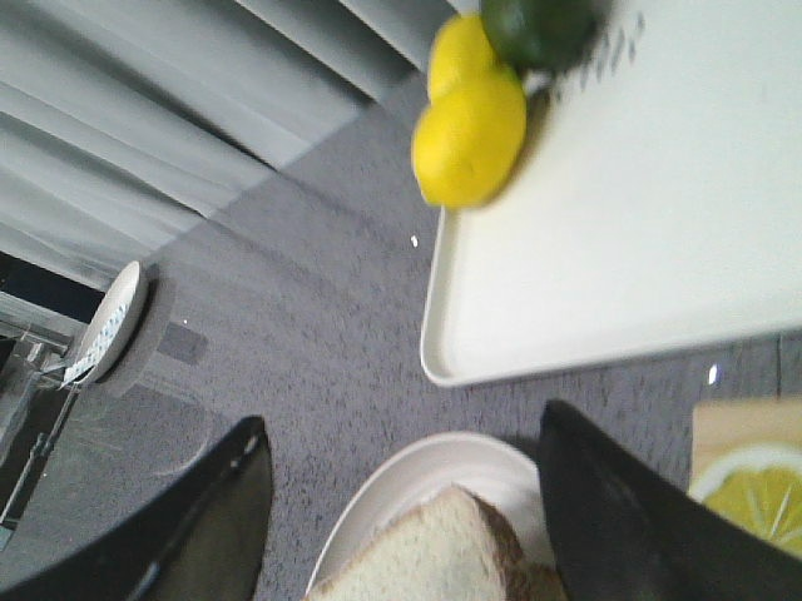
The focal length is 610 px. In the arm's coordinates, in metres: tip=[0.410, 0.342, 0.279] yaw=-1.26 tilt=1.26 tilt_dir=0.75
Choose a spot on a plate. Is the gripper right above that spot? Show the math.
Plate: at (478, 462)
Going straight down, the gripper lands: right of the picture
Gap right in the picture: about -0.113 m
Gap up in the picture: about 0.067 m
Picture right, in the arm's axes = (cos(yaw), sin(yaw)) = (cos(-1.26), sin(-1.26)) = (0.306, -0.952)
Picture up, in the arm's axes = (-sin(yaw), cos(yaw)) = (0.952, 0.306)
Move = gap right * picture right + gap up * picture up = -0.113 * (0.306, -0.952) + 0.067 * (0.952, 0.306) = (0.029, 0.128) m
Target = tip + move = (0.410, 0.342) + (0.029, 0.128) = (0.439, 0.470) m
Length of the move = sqrt(0.029^2 + 0.128^2) = 0.131 m
Lined up (within 0.02 m)? 0.131 >= 0.02, so no
